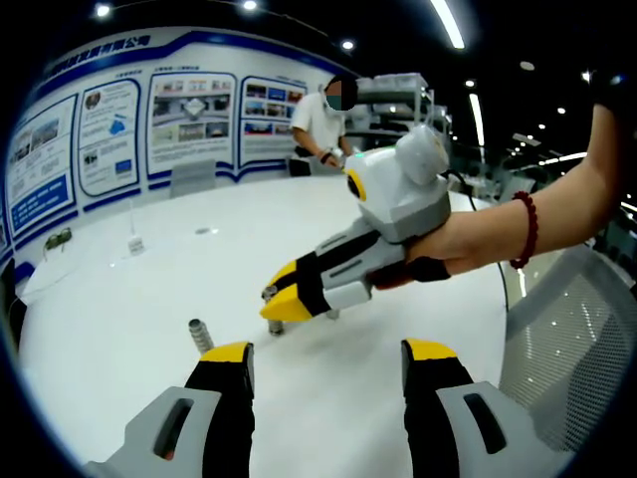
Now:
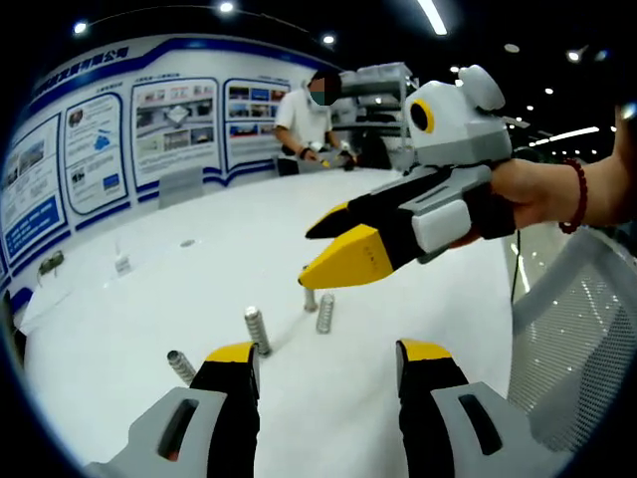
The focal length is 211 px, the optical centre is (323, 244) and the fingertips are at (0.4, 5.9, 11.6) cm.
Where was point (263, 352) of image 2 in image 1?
[275, 330]
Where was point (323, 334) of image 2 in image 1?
[332, 320]
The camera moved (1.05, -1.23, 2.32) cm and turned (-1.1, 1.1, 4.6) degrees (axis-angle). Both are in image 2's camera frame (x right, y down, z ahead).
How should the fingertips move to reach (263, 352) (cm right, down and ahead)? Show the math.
Match in image 1: (275, 330)
Lens distortion: too large to triangulate
Depth ≈ 18.1 cm
Right of the camera ≈ -5.9 cm
Down from the camera ≈ 10.5 cm
Offset = (right, down, depth) − fingertips = (-5.9, 10.5, 18.1) − (0.4, 5.9, 11.6) = (-6.3, 4.6, 6.5) cm
If I closed now, would that point be between the fingertips? no
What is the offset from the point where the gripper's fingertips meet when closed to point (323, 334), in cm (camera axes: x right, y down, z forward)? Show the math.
Match in image 1: (332, 320)
Lens distortion: too large to triangulate
Depth ≈ 21.0 cm
Right of the camera ≈ 0.0 cm
Down from the camera ≈ 9.5 cm
Offset = (right, down, depth) − fingertips = (0.0, 9.5, 21.0) − (0.4, 5.9, 11.6) = (-0.4, 3.6, 9.4) cm
If I closed now, would that point be between the fingertips? no
